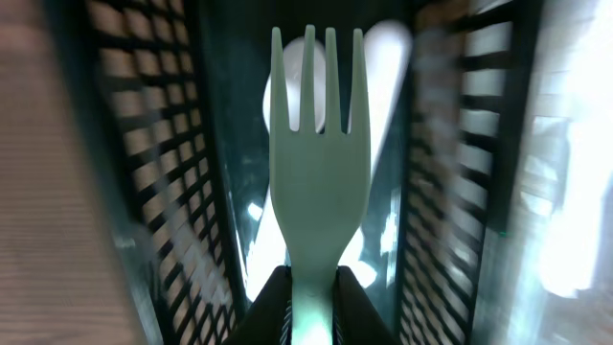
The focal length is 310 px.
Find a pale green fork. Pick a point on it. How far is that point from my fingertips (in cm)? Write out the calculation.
Where the fingertips would meet: at (305, 283), depth ≈ 9.5 cm
Pale green fork: at (320, 162), depth ≈ 8.3 cm
Forward = object depth - fingertip depth = 8.3 - 9.5 = -1.2 cm
Right of the fingertips ≈ 0.4 cm
Down from the fingertips ≈ -3.7 cm
Distance = √(forward² + right² + down²) = √((-1.2)² + 0.4² + (-3.7)²) = 3.9 cm
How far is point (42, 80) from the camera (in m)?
0.163
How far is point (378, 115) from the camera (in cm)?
14.8
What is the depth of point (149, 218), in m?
0.106
